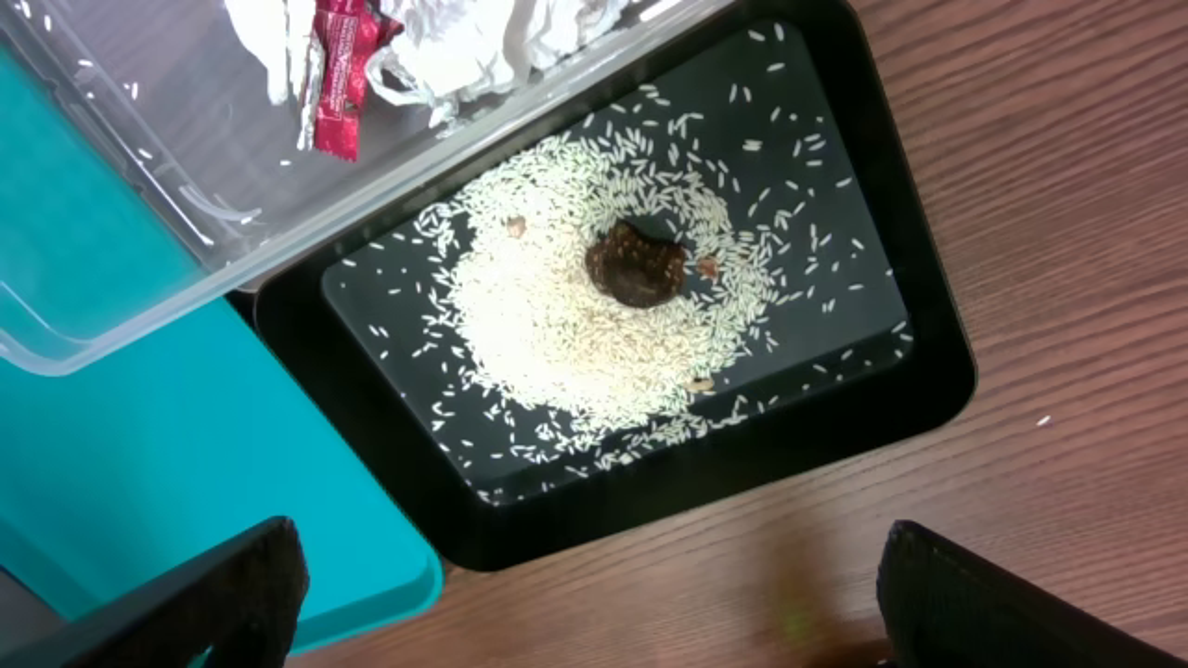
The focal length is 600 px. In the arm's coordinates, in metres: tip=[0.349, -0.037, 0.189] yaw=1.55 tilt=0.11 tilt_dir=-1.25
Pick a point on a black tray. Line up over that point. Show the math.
Black tray: at (873, 401)
Where the gripper would land: (635, 216)
Gap right in the image ≈ 0.116 m
Gap up in the image ≈ -0.081 m
Image right, in the arm's axes = (cos(yaw), sin(yaw)) = (cos(1.55), sin(1.55)) = (0.021, 1.000)
Image up, in the arm's axes = (-sin(yaw), cos(yaw)) = (-1.000, 0.021)
Move = gap right × image right + gap up × image up = 0.116 × (0.021, 1.000) + (-0.081) × (-1.000, 0.021) = (0.083, 0.114) m
Goal = tip + move = (0.349, -0.037) + (0.083, 0.114) = (0.432, 0.077) m
Distance to move = √(0.083² + 0.114²) = 0.141 m
Lined up before moving (within 0.02 m)? 0.141 ≥ 0.02, so no
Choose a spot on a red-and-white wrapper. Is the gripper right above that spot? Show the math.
Red-and-white wrapper: at (342, 75)
Where the gripper would land: (635, 216)
Gap right in the image ≈ -0.108 m
Gap up in the image ≈ 0.060 m
Image right, in the arm's axes = (cos(yaw), sin(yaw)) = (cos(1.55), sin(1.55)) = (0.021, 1.000)
Image up, in the arm's axes = (-sin(yaw), cos(yaw)) = (-1.000, 0.021)
Move = gap right × image right + gap up × image up = -0.108 × (0.021, 1.000) + 0.060 × (-1.000, 0.021) = (-0.062, -0.107) m
Goal = tip + move = (0.349, -0.037) + (-0.062, -0.107) = (0.287, -0.144) m
Distance to move = √((-0.062)² + (-0.107)²) = 0.124 m
Lined up (within 0.02 m)? 0.124 ≥ 0.02, so no
